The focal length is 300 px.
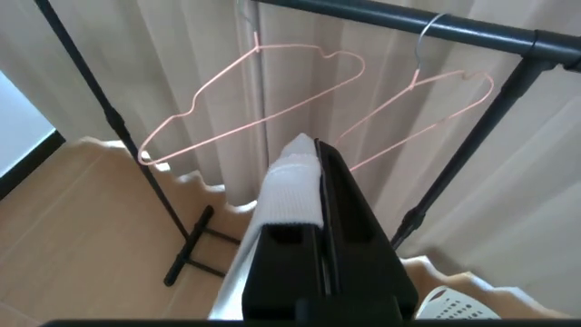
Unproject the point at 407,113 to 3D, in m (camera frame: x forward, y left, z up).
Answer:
(0.722, -0.292, 0.124)

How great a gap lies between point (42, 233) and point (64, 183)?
309 mm

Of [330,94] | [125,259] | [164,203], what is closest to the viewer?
[330,94]

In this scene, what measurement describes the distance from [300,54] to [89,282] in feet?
4.414

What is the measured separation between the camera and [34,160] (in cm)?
164.8

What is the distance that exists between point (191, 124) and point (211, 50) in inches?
15.99

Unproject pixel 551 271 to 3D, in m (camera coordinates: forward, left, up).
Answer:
(0.992, -0.899, -0.365)

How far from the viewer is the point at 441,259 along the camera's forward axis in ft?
4.033

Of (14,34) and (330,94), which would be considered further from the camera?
(14,34)

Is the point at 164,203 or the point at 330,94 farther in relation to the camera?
the point at 164,203

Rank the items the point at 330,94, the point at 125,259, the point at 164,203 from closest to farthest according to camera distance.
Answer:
the point at 330,94, the point at 164,203, the point at 125,259

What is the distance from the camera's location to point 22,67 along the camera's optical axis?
129.1 centimetres

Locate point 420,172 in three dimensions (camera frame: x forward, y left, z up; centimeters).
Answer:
(91.9, -41.5, -2.4)

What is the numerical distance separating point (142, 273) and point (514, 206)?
56.82 inches

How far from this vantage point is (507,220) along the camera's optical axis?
873 mm

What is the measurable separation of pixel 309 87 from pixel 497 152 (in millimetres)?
491

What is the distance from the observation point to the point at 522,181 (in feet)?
2.455

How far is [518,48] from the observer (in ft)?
0.875

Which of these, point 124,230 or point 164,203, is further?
point 124,230

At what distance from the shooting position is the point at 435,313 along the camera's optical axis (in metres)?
1.039

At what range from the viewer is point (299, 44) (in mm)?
693

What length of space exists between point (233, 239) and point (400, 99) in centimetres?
103.7

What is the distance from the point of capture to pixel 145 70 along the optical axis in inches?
39.94
